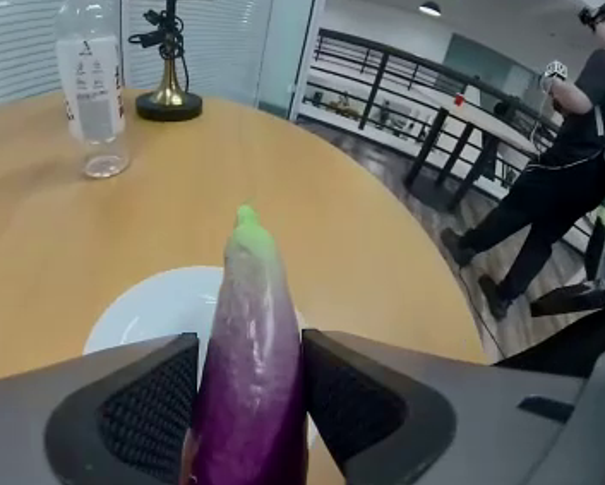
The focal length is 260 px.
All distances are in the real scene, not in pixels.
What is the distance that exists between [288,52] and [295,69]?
0.290m

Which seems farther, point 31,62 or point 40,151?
point 31,62

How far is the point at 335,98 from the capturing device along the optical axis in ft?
8.091

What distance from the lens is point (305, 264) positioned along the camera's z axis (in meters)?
0.247

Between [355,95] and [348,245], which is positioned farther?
[355,95]

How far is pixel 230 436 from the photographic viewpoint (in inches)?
3.02

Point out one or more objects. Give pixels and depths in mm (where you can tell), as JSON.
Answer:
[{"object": "clear water bottle", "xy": [91, 101]}, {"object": "purple eggplant", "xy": [252, 408], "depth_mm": 81}, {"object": "plate", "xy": [146, 317], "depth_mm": 155}]

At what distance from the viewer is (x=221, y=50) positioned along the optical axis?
1.048 m

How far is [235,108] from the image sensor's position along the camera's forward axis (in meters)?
0.492

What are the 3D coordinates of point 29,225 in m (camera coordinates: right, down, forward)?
(-0.261, -0.007, 0.167)

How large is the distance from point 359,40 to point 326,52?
1.264 feet

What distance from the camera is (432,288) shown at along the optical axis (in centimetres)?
27.2

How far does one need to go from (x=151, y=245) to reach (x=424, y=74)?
296.1 centimetres

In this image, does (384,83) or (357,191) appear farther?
(384,83)

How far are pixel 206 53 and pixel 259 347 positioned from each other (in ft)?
4.389

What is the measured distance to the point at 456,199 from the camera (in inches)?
73.16

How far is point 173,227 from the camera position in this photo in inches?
8.99

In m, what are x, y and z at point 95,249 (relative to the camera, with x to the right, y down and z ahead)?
(-0.179, 0.011, 0.182)
